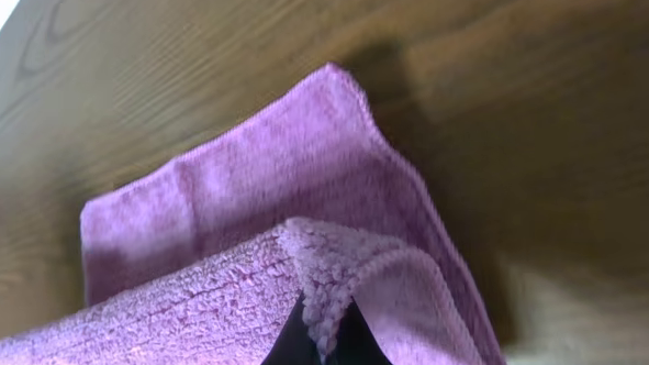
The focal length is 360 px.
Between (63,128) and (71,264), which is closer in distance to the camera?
(71,264)

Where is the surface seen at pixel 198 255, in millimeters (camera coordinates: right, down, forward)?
(-77, 44, 216)

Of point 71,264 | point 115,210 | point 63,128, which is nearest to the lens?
point 115,210

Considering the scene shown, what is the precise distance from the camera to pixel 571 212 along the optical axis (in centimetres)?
12.0

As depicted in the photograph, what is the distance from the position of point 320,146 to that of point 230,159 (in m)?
0.063

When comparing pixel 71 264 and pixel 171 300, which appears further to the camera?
pixel 71 264

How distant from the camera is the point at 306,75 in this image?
0.185 meters

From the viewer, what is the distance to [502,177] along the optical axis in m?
0.132

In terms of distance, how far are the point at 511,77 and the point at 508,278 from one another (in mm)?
74

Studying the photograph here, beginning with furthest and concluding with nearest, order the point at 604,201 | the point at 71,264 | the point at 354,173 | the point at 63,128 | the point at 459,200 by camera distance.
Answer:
1. the point at 63,128
2. the point at 71,264
3. the point at 354,173
4. the point at 459,200
5. the point at 604,201

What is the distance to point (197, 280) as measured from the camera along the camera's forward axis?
14.8cm

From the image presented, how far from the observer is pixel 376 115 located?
0.532 ft

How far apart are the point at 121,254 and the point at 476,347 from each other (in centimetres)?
24.6

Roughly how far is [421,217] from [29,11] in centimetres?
53.3

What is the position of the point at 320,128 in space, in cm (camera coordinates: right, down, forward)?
(-0.2, -2.7, 17.5)

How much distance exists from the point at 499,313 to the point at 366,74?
114mm

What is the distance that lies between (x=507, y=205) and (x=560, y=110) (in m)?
0.037

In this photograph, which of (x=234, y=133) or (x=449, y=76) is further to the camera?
(x=234, y=133)

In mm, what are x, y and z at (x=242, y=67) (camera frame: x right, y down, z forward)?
(-49, -69, 212)

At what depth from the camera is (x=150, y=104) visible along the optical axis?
26.4cm

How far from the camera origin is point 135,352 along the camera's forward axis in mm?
163

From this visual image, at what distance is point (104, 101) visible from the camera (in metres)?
0.304

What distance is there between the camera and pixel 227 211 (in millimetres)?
204
